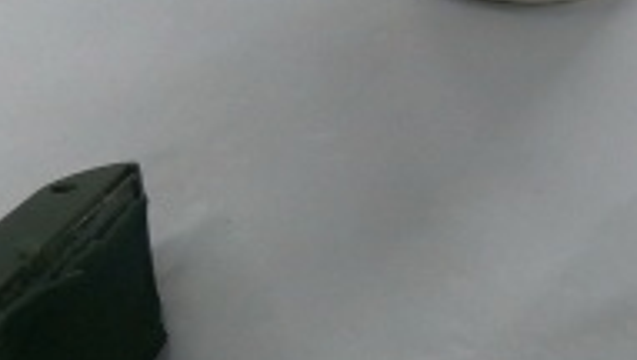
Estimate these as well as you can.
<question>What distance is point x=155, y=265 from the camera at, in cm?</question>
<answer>11 centimetres</answer>
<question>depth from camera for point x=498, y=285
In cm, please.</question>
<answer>10 centimetres</answer>
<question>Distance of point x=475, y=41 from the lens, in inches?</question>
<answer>5 inches</answer>
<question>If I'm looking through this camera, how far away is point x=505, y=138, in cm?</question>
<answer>11 centimetres</answer>
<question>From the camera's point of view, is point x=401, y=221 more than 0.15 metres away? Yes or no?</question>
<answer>No</answer>
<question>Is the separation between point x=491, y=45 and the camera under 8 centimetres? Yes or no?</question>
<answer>No</answer>
